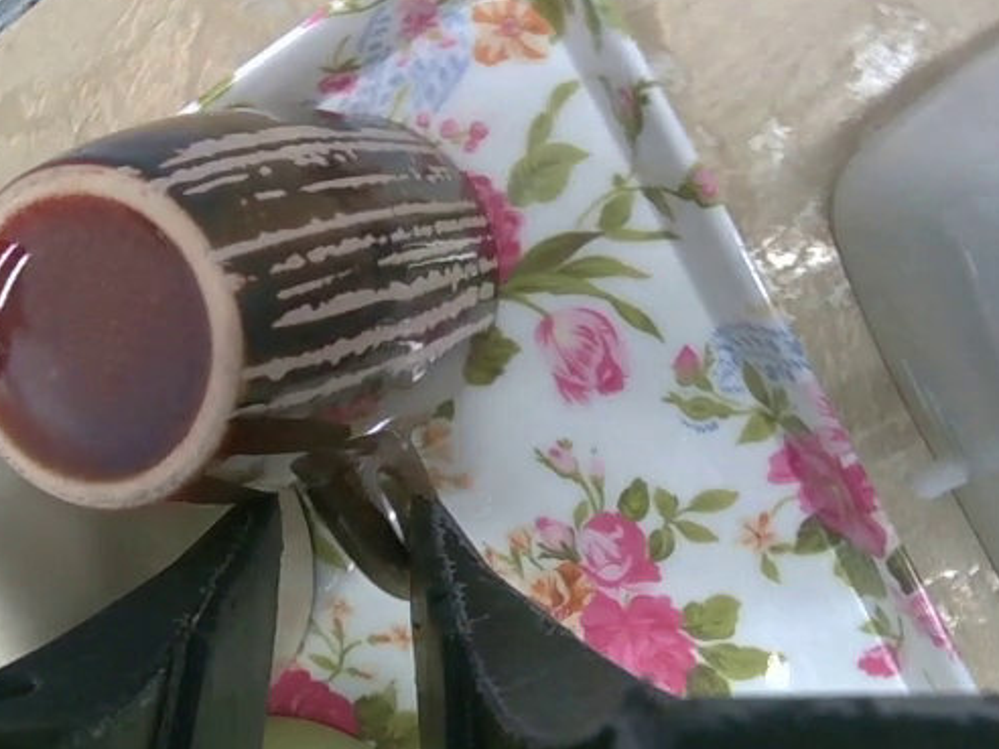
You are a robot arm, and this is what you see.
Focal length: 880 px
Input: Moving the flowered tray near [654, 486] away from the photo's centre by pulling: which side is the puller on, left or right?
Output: right
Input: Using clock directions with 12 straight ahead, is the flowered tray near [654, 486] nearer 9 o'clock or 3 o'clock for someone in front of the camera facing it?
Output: 9 o'clock
